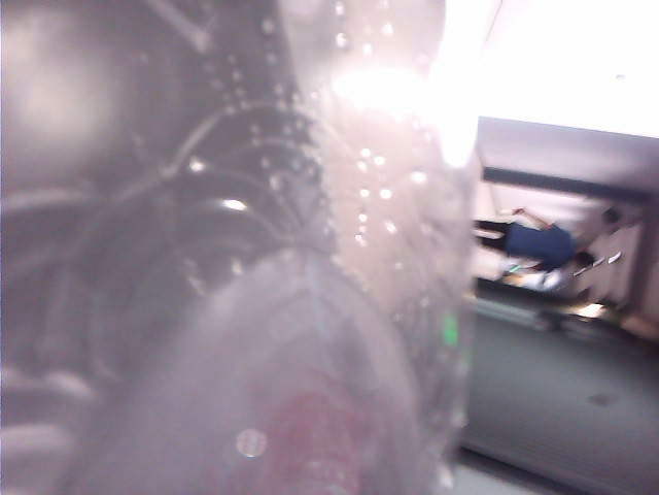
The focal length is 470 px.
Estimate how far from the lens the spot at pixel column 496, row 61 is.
4551 mm

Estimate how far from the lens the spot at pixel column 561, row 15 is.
4400 mm

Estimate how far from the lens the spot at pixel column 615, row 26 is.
4251 mm

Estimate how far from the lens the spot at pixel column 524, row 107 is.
4449 mm

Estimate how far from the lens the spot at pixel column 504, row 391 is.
2459 mm

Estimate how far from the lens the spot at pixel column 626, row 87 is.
4200 mm

